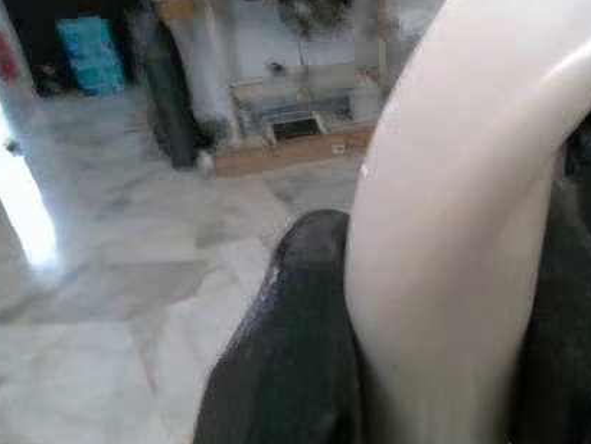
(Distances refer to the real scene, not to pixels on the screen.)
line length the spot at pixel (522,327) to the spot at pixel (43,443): 50.3 in
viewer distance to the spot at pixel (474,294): 2.3 in
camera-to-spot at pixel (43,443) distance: 45.7 in
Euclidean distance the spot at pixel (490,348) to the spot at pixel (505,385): 0.3 in
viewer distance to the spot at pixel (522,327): 2.4 in
